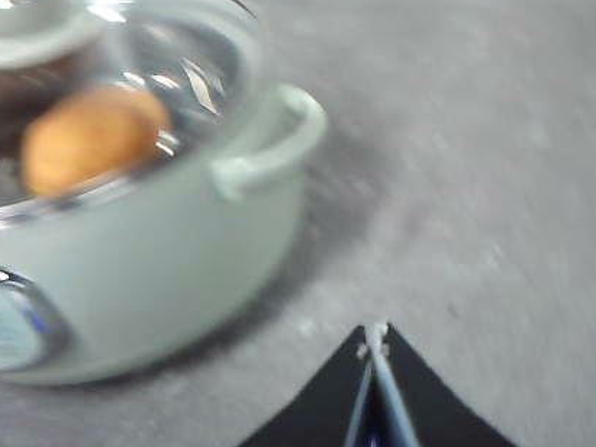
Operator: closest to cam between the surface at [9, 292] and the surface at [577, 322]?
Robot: In the depth comparison of the surface at [9, 292] and the surface at [577, 322], the closer one is the surface at [9, 292].
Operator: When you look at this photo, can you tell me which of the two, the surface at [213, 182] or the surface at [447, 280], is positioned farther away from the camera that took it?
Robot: Of the surface at [213, 182] and the surface at [447, 280], the one sitting further away is the surface at [447, 280].
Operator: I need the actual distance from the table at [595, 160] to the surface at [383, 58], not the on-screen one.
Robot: The surface at [383, 58] lies at a distance from the table at [595, 160] of about 22.5 cm.
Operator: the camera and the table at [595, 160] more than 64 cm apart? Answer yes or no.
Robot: No
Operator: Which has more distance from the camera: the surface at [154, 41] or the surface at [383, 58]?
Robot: In terms of distance to the camera, between the surface at [383, 58] and the surface at [154, 41] the larger belongs to the surface at [383, 58].
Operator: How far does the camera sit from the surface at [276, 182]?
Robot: Measured from the camera, the surface at [276, 182] is 36.6 cm away.
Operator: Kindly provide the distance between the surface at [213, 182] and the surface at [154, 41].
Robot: The distance of the surface at [213, 182] from the surface at [154, 41] is about 16.7 cm.
